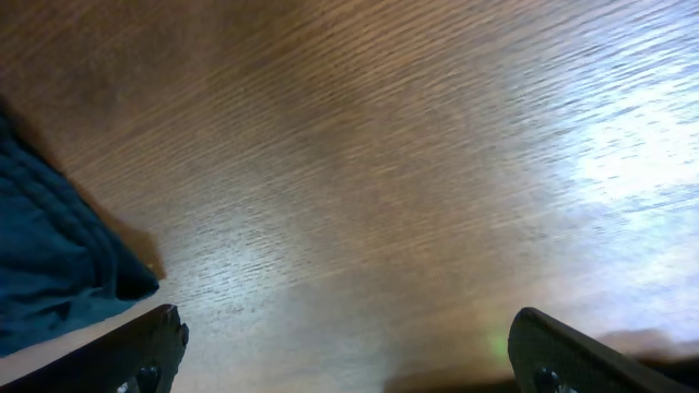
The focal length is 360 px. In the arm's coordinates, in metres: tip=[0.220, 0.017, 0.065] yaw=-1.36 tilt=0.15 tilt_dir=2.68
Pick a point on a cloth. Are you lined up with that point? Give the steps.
Cloth: pixel (76, 278)
Spot straight below the gripper: (363, 185)
Gap right in the picture ≈ -0.171 m
Gap up in the picture ≈ -0.075 m
Picture right, in the arm's axes = (cos(yaw), sin(yaw)) = (cos(-1.36), sin(-1.36)) = (0.209, -0.978)
Picture up, in the arm's axes = (-sin(yaw), cos(yaw)) = (0.978, 0.209)
Move = gap right · picture right + gap up · picture up = -0.171 · (0.209, -0.978) + (-0.075) · (0.978, 0.209) = (-0.109, 0.152) m
New position = tip + move = (0.220, 0.017) + (-0.109, 0.152) = (0.111, 0.169) m
Distance to move = √((-0.109)² + 0.152²) = 0.187 m
Lined up (within 0.02 m)? 0.187 ≥ 0.02, so no
